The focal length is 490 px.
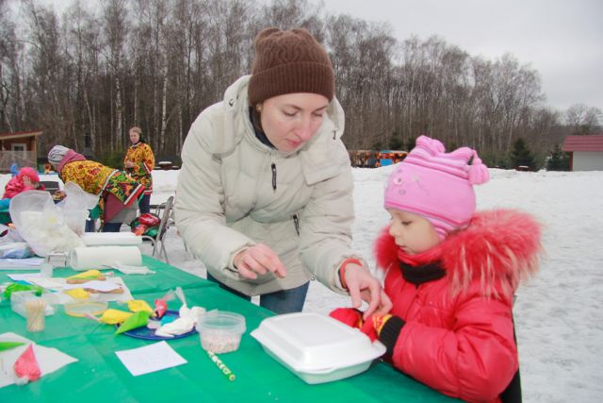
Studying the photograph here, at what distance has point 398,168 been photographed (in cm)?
144

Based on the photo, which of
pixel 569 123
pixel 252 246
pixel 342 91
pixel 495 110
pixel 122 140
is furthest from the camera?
pixel 569 123

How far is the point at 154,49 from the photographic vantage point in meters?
26.1

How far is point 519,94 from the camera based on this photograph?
4106 cm

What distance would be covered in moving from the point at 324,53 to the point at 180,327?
0.98 meters

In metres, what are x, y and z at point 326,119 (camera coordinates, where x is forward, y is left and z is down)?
(1.87, -0.10, -0.31)

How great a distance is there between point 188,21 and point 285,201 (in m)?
26.3

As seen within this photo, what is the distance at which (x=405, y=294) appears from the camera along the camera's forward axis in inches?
55.9

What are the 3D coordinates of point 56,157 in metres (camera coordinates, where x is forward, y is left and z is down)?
(5.36, 2.69, -0.49)

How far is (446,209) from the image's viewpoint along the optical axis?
1324 millimetres

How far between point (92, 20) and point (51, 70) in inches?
139

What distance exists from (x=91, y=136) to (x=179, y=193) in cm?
2699

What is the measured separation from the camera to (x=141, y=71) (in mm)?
26406

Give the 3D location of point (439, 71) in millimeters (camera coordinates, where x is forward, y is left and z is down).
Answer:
(38875, -10987, -10350)

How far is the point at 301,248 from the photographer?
1795 millimetres

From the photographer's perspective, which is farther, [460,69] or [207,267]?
[460,69]

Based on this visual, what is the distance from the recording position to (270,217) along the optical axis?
1.88m

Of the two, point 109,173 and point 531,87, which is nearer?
point 109,173

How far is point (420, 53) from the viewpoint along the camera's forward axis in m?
38.1

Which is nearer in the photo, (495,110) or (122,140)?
(122,140)

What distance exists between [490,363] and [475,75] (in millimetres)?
42589

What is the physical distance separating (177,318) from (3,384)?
0.54 metres

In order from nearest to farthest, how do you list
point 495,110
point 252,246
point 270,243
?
1. point 252,246
2. point 270,243
3. point 495,110
